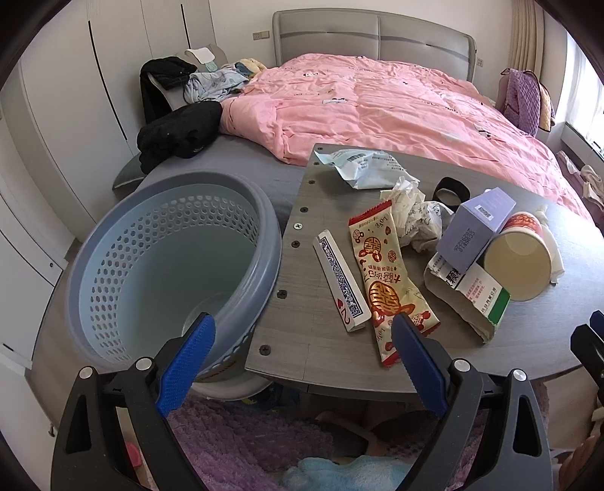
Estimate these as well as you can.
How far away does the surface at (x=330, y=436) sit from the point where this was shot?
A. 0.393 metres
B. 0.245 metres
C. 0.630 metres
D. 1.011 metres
A. 0.393 metres
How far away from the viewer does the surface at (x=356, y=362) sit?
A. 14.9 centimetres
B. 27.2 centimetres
A. 14.9 centimetres
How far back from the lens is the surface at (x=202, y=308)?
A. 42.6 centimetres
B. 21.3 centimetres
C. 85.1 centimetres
A. 42.6 centimetres
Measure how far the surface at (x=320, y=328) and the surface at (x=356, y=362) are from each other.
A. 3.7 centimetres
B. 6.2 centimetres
A. 3.7 centimetres
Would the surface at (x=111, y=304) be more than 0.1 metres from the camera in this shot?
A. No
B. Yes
B. Yes
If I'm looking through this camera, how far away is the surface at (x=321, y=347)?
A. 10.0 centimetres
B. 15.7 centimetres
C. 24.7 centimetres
B. 15.7 centimetres
